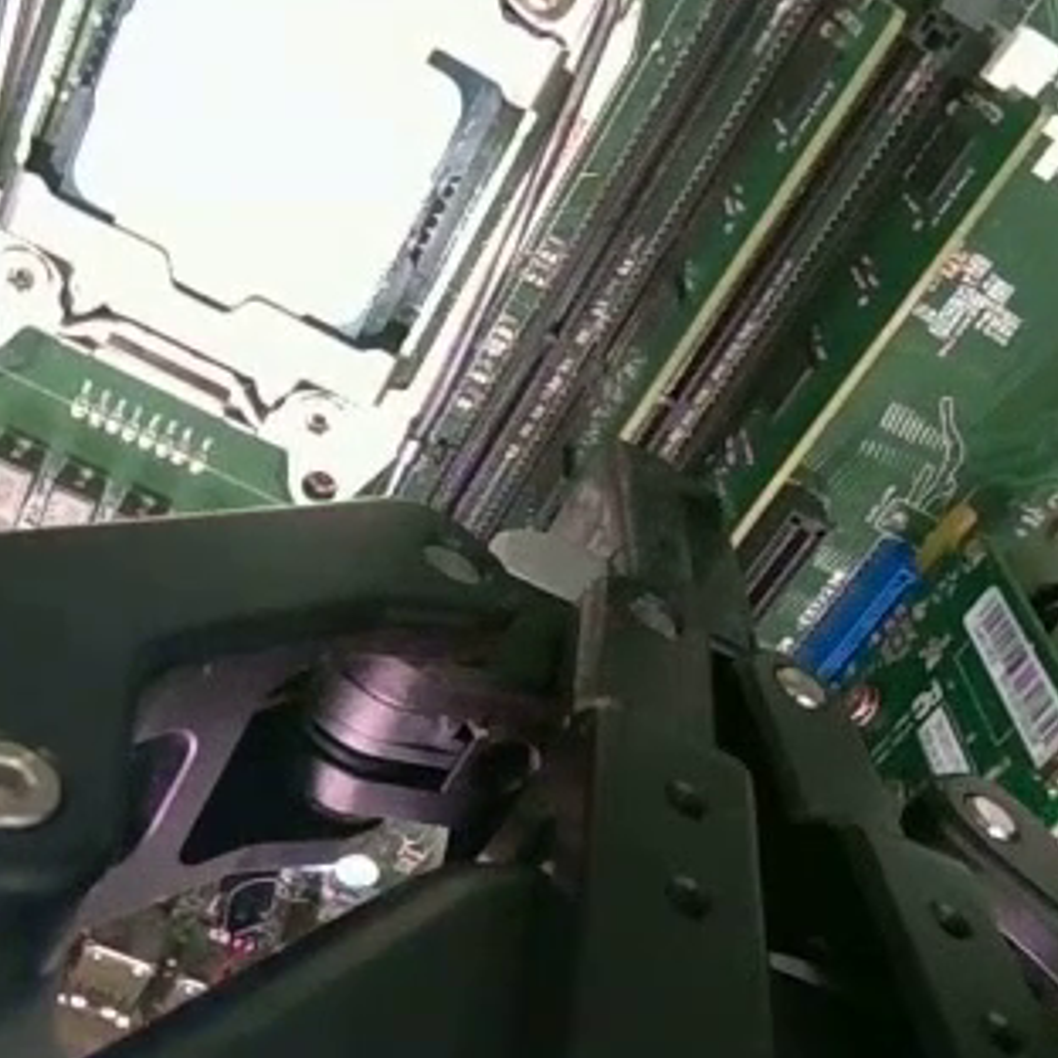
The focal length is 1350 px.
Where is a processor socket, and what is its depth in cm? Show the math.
Position in the image: (310, 83)
Edge pixels: (8, 42), (543, 205)
Size in the image = √((543 − 8)² + (205 − 42)²) = 559 px
Actual size ≈ 7.4 cm
Distance from the camera = focal length × actual size ÷ size in the image = 1350 × 7.4 ÷ 559 = 17.9 cm
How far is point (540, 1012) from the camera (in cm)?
7.6
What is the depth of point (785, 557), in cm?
21.4
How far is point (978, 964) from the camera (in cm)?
9.4
